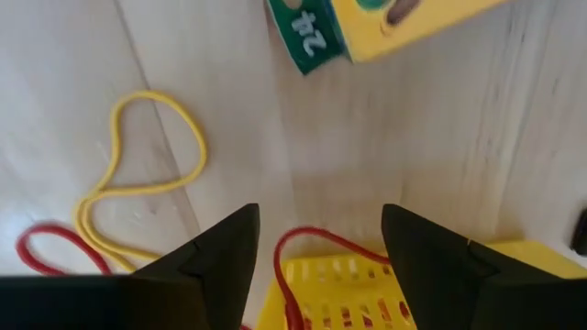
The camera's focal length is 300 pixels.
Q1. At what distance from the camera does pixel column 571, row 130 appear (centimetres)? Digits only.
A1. 11.6

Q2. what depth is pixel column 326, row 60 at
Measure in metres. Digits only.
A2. 0.099

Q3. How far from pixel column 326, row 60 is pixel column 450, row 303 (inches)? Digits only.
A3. 3.1

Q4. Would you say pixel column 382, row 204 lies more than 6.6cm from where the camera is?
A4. yes

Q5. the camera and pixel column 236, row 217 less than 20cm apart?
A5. yes

